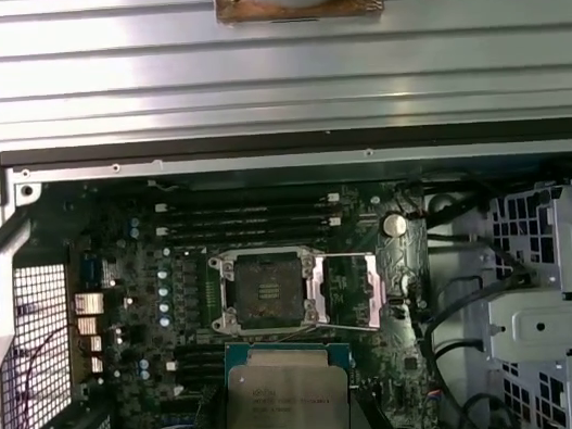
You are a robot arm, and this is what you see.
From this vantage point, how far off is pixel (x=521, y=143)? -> 242 mm
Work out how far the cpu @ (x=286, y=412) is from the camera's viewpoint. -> 148 mm
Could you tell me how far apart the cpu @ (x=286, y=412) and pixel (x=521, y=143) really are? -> 192 mm
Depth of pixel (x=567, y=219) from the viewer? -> 313 mm
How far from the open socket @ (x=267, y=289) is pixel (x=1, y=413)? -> 214 mm
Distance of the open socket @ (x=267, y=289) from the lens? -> 375 mm
